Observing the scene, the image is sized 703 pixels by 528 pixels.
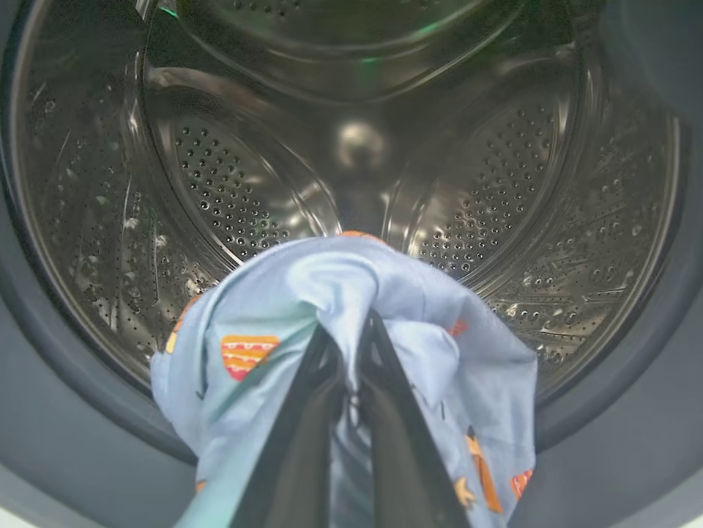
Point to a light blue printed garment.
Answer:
[344,279]

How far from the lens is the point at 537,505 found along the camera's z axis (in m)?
0.16

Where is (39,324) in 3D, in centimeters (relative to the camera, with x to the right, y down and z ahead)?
(-16.8, 3.3, 19.0)

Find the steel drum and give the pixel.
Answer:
(242,199)

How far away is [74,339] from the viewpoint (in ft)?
0.68

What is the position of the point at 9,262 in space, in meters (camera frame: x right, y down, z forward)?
(-0.169, 0.000, 0.173)

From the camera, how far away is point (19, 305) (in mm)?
175

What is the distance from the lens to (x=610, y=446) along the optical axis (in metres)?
0.15

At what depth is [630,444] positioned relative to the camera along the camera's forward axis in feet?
0.46

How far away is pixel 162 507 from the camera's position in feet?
0.61

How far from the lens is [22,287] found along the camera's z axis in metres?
0.18

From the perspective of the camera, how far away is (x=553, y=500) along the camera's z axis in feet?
0.52
